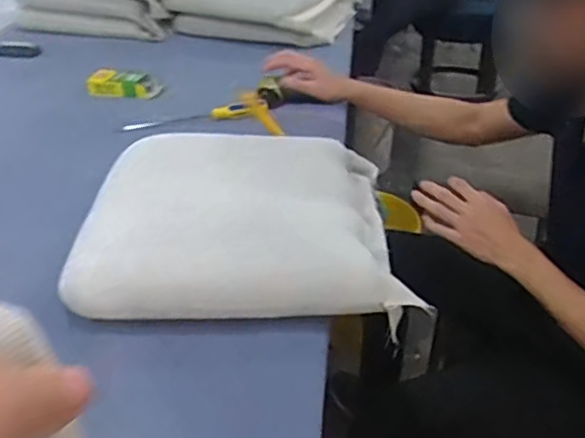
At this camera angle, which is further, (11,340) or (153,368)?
(153,368)

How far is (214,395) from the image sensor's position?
730 millimetres

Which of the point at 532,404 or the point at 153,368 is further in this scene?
the point at 532,404

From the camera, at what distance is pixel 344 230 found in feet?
2.932

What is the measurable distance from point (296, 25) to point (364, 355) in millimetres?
927

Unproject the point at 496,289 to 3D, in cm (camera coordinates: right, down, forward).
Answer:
(37.2, 12.9, 114.5)

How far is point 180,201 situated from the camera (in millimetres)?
938

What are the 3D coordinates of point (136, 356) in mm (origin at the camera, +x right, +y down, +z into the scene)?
(-182, 161, 753)

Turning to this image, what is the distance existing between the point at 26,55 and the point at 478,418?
4.885ft

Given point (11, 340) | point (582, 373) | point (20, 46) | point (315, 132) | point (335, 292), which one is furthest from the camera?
point (20, 46)

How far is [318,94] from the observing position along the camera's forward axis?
128.7 centimetres

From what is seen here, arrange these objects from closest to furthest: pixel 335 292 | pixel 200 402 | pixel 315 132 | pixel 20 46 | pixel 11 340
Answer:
1. pixel 11 340
2. pixel 200 402
3. pixel 335 292
4. pixel 315 132
5. pixel 20 46

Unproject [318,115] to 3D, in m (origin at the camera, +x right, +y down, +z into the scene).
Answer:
(0.055, -0.224, 1.370)

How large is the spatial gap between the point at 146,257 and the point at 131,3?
126.0 centimetres

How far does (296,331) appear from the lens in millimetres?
783

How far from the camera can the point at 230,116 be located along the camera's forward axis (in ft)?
4.497

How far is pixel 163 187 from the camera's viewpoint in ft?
3.171

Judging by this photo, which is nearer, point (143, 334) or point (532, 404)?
point (143, 334)

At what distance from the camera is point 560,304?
94.2 cm

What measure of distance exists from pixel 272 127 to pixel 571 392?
75.2 cm

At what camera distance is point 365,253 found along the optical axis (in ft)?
2.825

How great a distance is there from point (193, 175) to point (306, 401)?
42.0 cm

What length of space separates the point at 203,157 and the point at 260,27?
808mm
